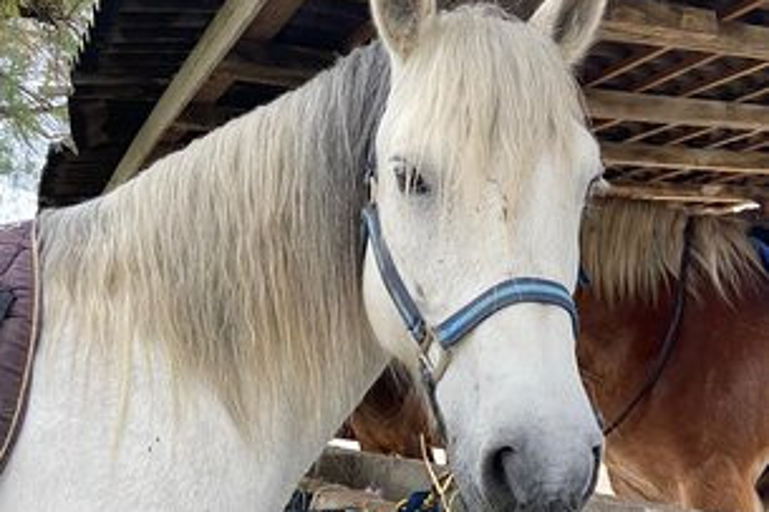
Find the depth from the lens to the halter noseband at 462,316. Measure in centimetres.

139.7cm

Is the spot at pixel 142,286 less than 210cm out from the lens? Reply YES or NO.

YES

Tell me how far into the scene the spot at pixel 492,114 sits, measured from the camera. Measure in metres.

1.428m

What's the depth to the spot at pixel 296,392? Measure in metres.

1.646m

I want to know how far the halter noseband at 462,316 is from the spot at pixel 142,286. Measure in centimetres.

47.4cm

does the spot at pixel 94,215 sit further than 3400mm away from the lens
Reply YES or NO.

NO

